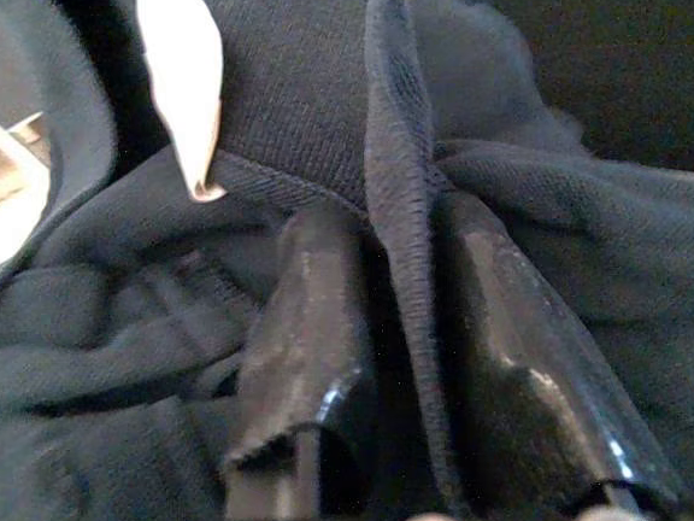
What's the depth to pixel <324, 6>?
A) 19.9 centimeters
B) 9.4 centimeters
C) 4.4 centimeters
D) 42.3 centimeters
B)
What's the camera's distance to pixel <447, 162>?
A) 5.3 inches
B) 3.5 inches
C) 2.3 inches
B)
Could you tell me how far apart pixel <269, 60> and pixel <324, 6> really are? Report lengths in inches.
0.6 inches
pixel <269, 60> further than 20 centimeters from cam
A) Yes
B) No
B)
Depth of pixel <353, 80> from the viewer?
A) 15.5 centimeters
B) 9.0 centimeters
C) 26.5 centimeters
B)
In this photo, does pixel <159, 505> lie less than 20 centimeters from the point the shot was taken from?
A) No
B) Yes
B)
